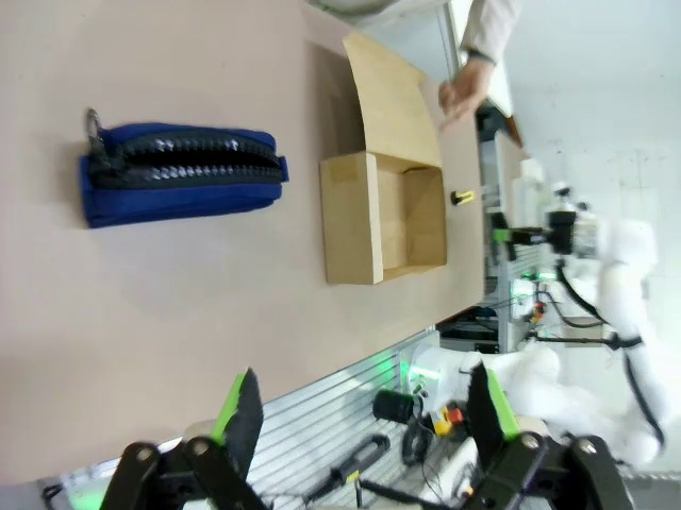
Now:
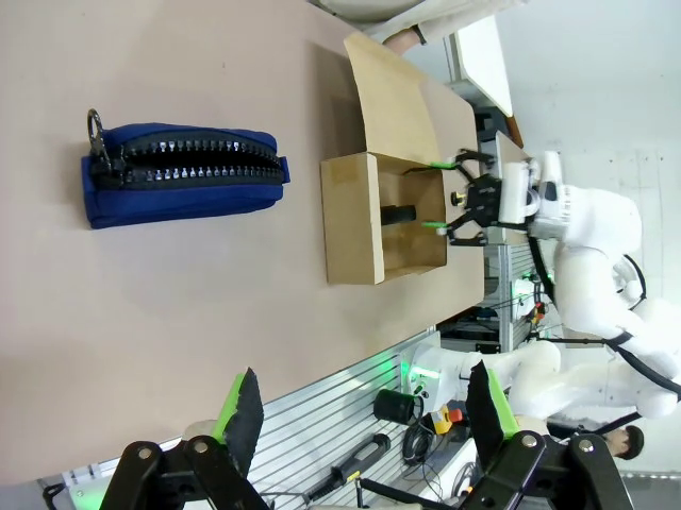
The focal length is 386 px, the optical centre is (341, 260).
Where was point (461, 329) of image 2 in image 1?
[460, 329]
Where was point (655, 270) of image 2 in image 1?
[658, 270]
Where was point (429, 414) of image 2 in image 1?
[428, 414]
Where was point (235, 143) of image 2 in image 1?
[234, 143]
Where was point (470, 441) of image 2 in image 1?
[470, 441]
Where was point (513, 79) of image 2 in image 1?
[512, 78]
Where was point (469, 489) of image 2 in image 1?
[470, 490]
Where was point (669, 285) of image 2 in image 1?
[669, 285]
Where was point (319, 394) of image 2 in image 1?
[318, 394]
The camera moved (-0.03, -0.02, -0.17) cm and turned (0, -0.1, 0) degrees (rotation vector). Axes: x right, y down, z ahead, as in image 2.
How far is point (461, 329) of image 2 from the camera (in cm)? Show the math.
Same point in image 1: (460, 329)
Lens distortion: small
With the camera's turn undone = (460, 329) rotated by (0, 0.1, 0) degrees = (461, 329)
Shift in x = 461 − 461 = 0 px, too small to triangulate
Depth by eye ≈ 227.4 cm
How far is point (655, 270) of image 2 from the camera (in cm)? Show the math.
Same point in image 1: (658, 270)
Lens distortion: too large to triangulate
Depth by eye ≈ 244.5 cm
